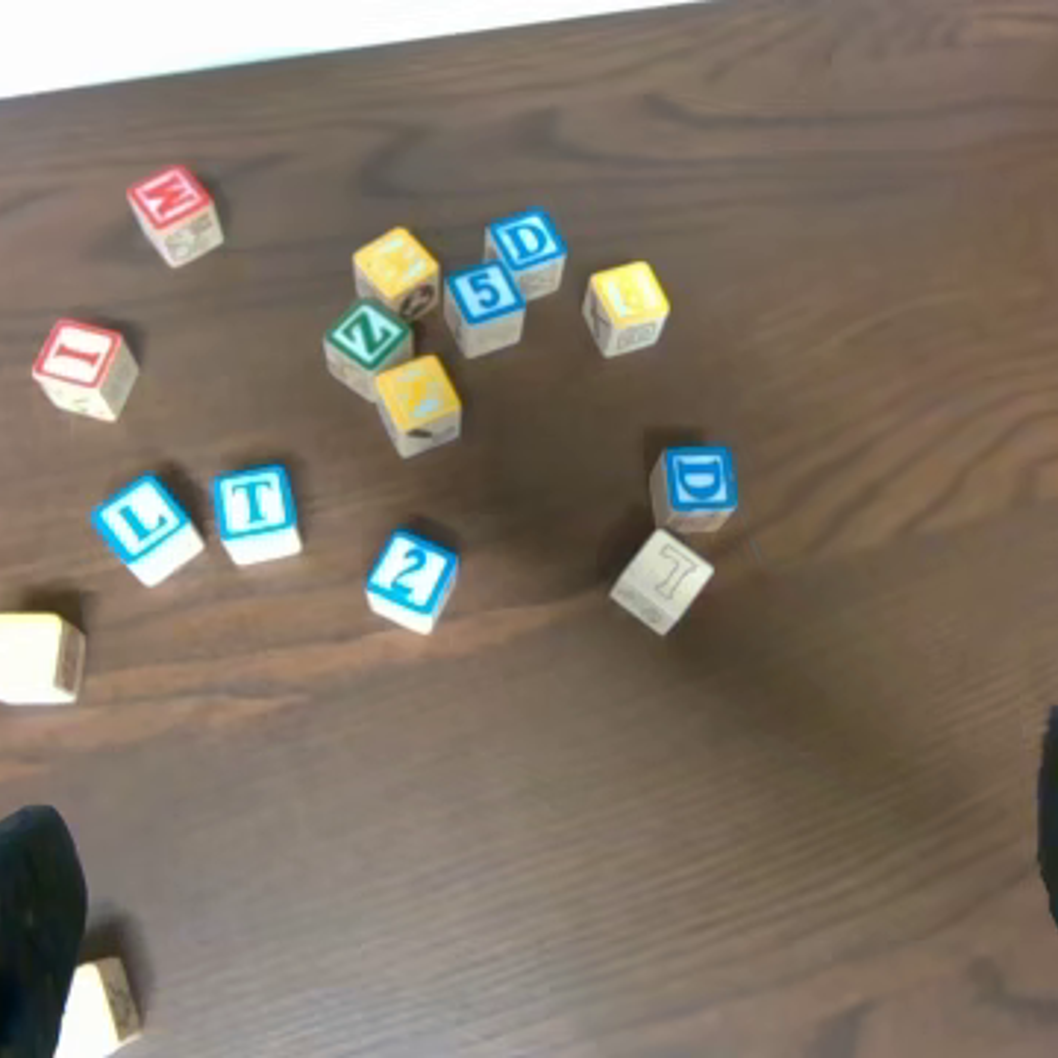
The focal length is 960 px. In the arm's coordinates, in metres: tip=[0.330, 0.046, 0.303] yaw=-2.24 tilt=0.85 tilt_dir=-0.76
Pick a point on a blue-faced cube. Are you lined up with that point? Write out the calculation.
Blue-faced cube: at (148, 530)
Where the gripper would land, going straight down: (465, 924)
Offset right in the image ≈ -0.137 m
Offset up in the image ≈ 0.147 m
Image right, in the arm's axes = (cos(yaw), sin(yaw)) = (cos(-2.24), sin(-2.24)) = (-0.620, -0.784)
Image up, in the arm's axes = (-sin(yaw), cos(yaw)) = (0.784, -0.620)
Move = offset right × image right + offset up × image up = -0.137 × (-0.620, -0.784) + 0.147 × (0.784, -0.620) = (0.200, 0.016) m
New position = tip + move = (0.330, 0.046) + (0.200, 0.016) = (0.530, 0.062) m
Length of the move = √(0.200² + 0.016²) = 0.201 m
Lined up (within 0.02 m)? 0.201 ≥ 0.02, so no
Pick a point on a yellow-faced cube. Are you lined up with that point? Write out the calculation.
Yellow-faced cube: at (624, 307)
Where the gripper would land, going straight down: (465, 924)
Offset right in the image ≈ 0.064 m
Offset up in the image ≈ 0.270 m
Image right, in the arm's axes = (cos(yaw), sin(yaw)) = (cos(-2.24), sin(-2.24)) = (-0.620, -0.784)
Image up, in the arm's axes = (-sin(yaw), cos(yaw)) = (0.784, -0.620)
Move = offset right × image right + offset up × image up = 0.064 × (-0.620, -0.784) + 0.270 × (0.784, -0.620) = (0.172, -0.218) m
New position = tip + move = (0.330, 0.046) + (0.172, -0.218) = (0.502, -0.172) m
Length of the move = √(0.172² + (-0.218)²) = 0.278 m
Lined up (within 0.02 m)? 0.278 ≥ 0.02, so no
